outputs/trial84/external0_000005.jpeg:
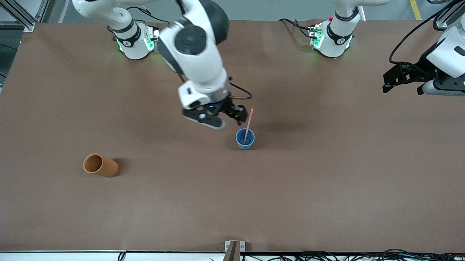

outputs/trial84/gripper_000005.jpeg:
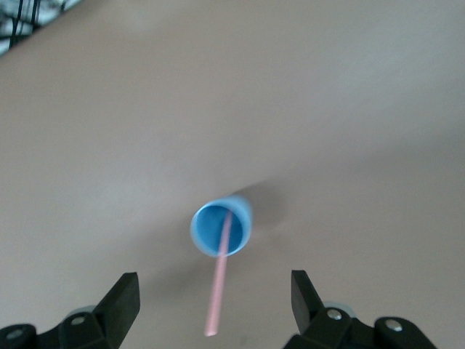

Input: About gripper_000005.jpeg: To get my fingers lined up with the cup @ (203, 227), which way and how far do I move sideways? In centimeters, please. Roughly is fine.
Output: Just about 3 centimetres to the left.
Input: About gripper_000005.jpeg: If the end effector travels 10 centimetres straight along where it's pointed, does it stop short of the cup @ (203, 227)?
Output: Yes
